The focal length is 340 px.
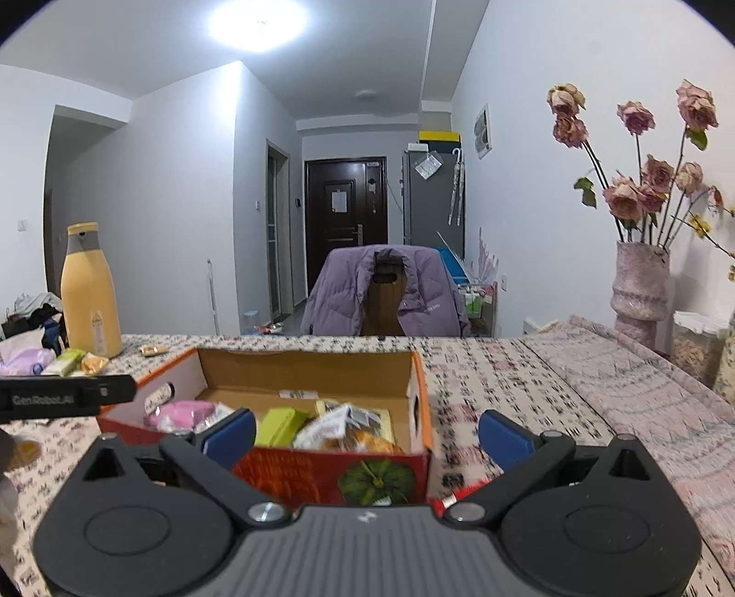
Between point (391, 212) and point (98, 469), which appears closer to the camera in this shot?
point (98, 469)

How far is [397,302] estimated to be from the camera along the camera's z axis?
1.286 m

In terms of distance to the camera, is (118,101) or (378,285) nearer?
(378,285)

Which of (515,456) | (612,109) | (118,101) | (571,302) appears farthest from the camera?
(118,101)

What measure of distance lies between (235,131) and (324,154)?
2.172m

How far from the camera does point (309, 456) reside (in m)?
0.236

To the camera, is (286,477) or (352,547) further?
(286,477)

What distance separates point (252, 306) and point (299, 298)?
1587mm

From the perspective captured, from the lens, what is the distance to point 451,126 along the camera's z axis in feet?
10.460

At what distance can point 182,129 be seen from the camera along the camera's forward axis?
7.806 ft

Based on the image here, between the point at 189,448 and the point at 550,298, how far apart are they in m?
1.414

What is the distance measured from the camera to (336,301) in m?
1.264

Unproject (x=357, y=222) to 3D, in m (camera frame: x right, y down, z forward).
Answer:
(-0.166, -1.541, 4.675)

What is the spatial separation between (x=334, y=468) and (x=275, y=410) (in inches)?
6.72

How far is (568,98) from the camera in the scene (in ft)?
1.426

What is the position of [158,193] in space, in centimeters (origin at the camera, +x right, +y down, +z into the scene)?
(-195.0, -128.3, 254.3)

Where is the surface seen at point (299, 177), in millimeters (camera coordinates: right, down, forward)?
(-965, -2150, 4340)

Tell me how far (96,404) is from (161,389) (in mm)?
256

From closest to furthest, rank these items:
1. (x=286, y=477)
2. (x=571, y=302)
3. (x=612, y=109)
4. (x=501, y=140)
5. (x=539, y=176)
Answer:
(x=286, y=477), (x=612, y=109), (x=571, y=302), (x=539, y=176), (x=501, y=140)

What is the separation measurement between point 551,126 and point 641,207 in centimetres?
92.1

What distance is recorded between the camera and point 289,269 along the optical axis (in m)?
4.155

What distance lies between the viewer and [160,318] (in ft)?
9.366

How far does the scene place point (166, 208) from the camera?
2580 mm
